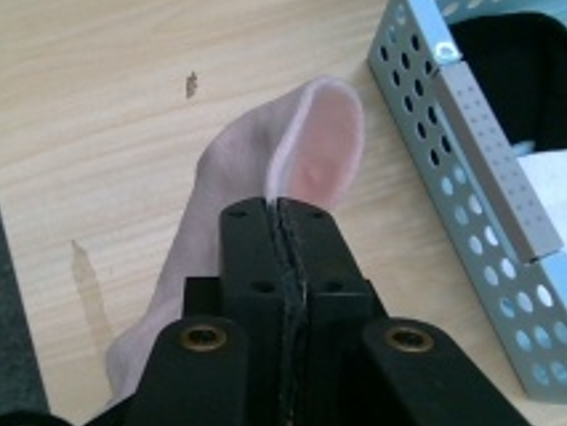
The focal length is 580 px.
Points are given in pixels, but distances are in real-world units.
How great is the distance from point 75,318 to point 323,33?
0.20 meters

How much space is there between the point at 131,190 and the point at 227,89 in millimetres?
75

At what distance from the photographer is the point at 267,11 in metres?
0.32

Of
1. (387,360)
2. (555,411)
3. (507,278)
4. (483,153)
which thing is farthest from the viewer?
(555,411)

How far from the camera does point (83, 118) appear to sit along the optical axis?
290mm

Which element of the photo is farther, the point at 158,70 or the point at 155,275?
the point at 158,70

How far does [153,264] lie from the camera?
271mm

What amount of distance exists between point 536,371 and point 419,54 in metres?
0.15

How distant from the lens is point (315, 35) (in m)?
0.32

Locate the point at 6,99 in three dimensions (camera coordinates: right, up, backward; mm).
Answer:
(-145, 59, -288)

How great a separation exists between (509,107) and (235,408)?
28.8 centimetres

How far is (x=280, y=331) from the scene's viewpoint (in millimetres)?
83

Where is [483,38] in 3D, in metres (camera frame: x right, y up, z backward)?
(0.104, 0.092, -0.319)

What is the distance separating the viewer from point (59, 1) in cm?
31.0

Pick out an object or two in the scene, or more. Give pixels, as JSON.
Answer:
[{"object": "pale pink soft fabric sock", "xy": [283, 171]}]

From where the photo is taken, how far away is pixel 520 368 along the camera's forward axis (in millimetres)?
270

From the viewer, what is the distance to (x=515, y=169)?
8.49 inches

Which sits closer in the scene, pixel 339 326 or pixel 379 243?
pixel 339 326
